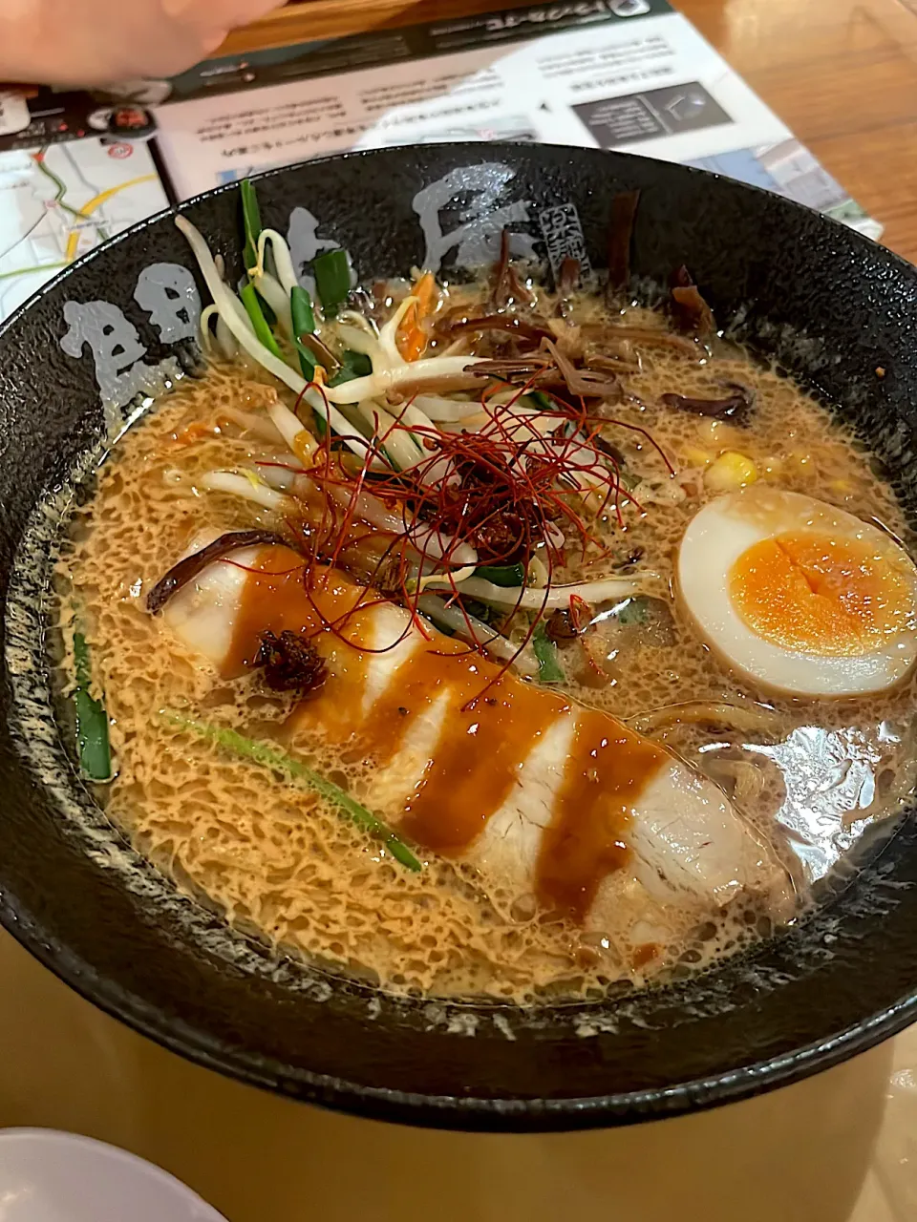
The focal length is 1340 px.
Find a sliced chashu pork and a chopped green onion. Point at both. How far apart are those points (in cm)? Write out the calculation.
Sliced chashu pork: at (487, 751), depth ≈ 27.5 cm
Chopped green onion: at (300, 776), depth ≈ 28.4 cm
Gap in the image plane ≈ 4.0 cm
Depth gap = 28.4 - 27.5 = 0.9 cm
Total distance = √(gap in the image plane² + depth gap²) = √(4.0² + 0.9²) = 4.1 cm
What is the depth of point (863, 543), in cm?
31.8
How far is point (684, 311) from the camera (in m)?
0.368
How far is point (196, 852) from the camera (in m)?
0.271
